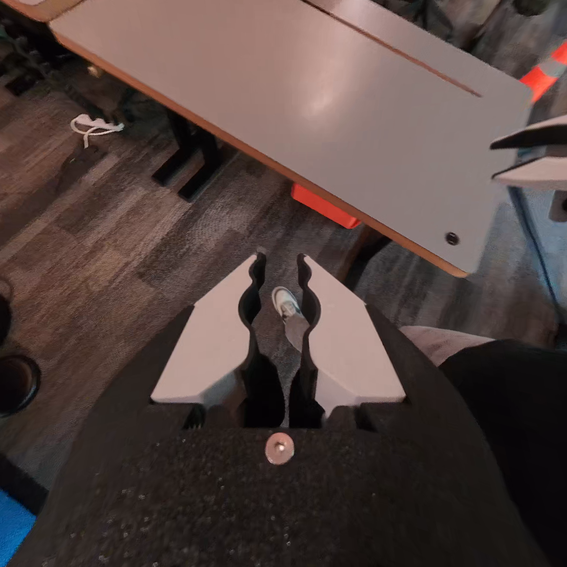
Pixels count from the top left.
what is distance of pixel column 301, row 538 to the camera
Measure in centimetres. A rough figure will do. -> 4 cm
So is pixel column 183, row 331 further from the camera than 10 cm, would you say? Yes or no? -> no
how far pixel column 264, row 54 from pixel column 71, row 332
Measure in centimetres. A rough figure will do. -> 135 cm
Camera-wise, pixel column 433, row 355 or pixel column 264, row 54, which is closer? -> pixel column 433, row 355
